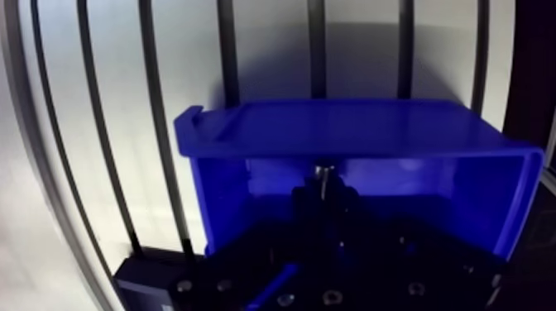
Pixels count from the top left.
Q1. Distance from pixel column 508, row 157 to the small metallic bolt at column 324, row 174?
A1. 9.7 cm

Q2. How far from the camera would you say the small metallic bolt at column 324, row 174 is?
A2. 16.8 cm

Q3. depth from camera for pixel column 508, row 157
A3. 11.5 cm

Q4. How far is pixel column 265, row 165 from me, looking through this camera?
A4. 19.7 cm

